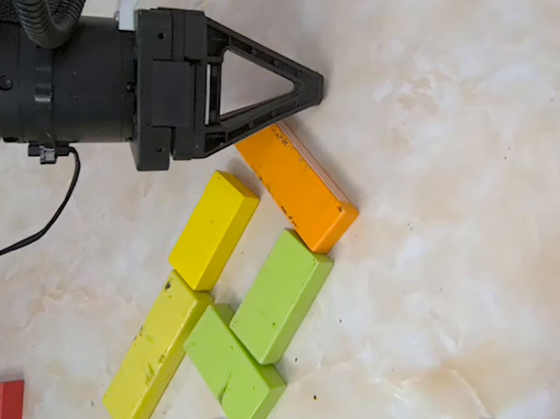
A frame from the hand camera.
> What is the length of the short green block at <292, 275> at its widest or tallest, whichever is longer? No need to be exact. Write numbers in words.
six centimetres
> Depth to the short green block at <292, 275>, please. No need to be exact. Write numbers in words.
twenty-nine centimetres
